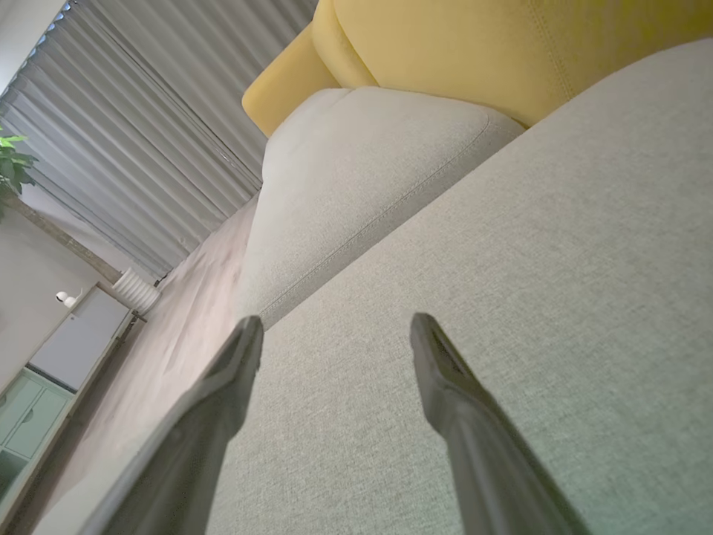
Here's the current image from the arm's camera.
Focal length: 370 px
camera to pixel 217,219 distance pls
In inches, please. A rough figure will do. 145 in.
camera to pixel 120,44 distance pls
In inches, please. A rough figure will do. 116 in.
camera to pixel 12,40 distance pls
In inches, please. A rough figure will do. 108 in.
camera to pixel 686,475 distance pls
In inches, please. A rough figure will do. 5 in.
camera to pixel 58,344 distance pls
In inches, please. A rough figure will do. 82 in.
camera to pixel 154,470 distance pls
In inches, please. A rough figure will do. 2 in.
